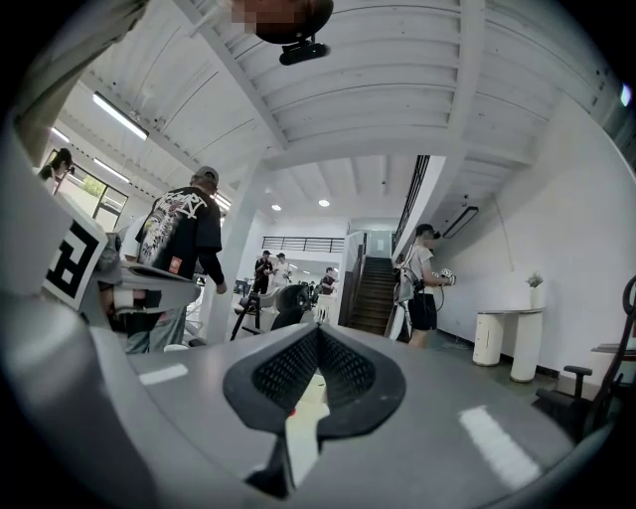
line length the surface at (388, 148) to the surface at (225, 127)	2.15 meters
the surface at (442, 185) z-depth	1.63 meters
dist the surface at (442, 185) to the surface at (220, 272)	2.64 meters
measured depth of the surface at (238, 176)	2.16 meters
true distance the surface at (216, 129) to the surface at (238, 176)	0.82 meters
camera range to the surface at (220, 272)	0.76 meters
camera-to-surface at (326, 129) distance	1.53 meters
